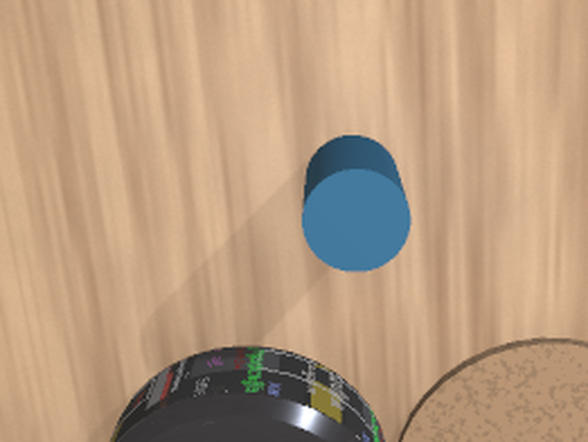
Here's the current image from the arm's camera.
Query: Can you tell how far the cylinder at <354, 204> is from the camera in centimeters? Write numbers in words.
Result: Twenty centimetres
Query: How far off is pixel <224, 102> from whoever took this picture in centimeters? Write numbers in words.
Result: Twenty-three centimetres
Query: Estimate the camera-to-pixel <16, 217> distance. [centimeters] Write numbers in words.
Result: Twenty-four centimetres
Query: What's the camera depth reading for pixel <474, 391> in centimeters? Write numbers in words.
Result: Twenty-five centimetres
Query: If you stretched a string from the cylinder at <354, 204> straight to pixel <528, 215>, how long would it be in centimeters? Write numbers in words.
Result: Six centimetres
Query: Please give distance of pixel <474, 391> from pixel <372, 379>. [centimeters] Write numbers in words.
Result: Three centimetres
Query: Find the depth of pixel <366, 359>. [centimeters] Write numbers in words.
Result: Twenty-five centimetres
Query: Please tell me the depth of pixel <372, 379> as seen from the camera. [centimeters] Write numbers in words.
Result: Twenty-five centimetres
